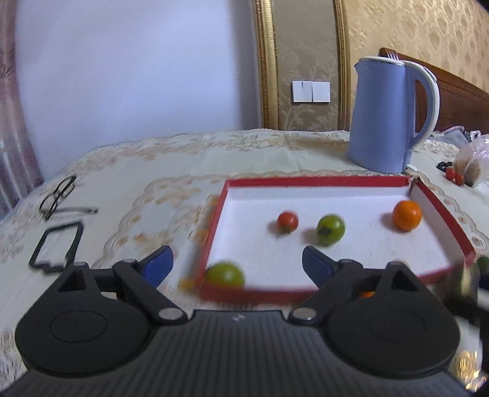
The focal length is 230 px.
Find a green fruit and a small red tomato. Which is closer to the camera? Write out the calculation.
Green fruit: at (226, 274), depth ≈ 18.9 cm
Small red tomato: at (288, 221), depth ≈ 25.9 cm
Compare the depths: 18.9 < 25.9
Answer: green fruit
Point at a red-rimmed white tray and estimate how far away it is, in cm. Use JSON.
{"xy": [315, 181], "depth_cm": 32.1}
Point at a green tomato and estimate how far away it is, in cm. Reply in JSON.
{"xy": [331, 230], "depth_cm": 23.0}
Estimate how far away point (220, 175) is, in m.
0.43
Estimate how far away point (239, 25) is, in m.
0.76
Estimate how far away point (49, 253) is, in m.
0.25
